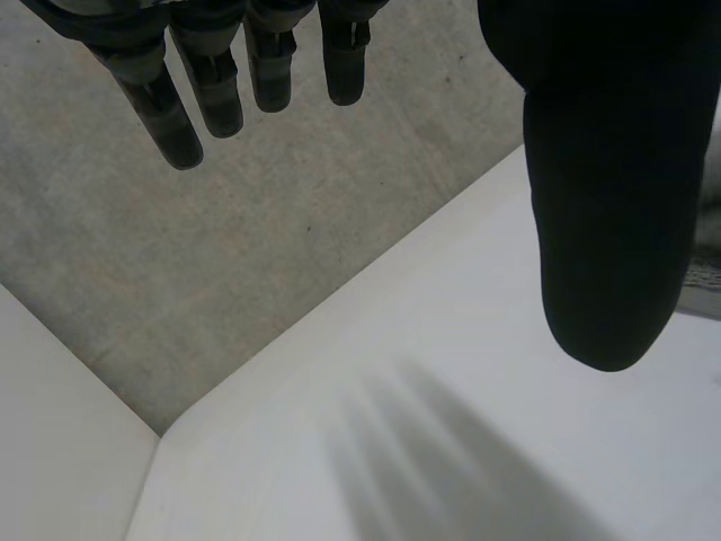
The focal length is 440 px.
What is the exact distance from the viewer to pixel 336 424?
39.4 centimetres

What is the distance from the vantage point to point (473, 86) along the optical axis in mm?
683

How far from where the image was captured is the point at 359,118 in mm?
648

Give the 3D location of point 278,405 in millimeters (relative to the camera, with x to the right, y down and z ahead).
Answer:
(-92, 145, 488)

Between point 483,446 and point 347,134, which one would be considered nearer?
point 483,446

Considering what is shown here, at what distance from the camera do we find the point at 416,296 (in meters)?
0.510

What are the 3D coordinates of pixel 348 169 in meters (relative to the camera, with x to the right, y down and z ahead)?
(-0.019, -0.155, 0.656)

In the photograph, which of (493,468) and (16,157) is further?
(16,157)

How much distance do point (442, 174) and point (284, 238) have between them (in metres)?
0.265

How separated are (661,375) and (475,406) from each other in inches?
4.51

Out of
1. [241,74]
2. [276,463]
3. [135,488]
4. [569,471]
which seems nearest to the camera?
[569,471]

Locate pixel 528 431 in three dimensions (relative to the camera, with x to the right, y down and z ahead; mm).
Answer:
(99, 93, 262)

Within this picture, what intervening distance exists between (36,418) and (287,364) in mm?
268

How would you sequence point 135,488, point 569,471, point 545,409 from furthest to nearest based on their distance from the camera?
point 135,488, point 545,409, point 569,471

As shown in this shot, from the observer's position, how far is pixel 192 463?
495 millimetres

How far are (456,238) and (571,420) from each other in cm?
35.0

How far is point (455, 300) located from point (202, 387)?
1.357 feet

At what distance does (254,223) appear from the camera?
634mm

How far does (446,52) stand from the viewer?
664 millimetres

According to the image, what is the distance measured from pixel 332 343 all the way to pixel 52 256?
39.0 centimetres

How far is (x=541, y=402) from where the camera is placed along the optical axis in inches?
10.77

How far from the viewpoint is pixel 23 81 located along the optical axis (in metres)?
0.540

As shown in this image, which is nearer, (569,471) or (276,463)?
(569,471)
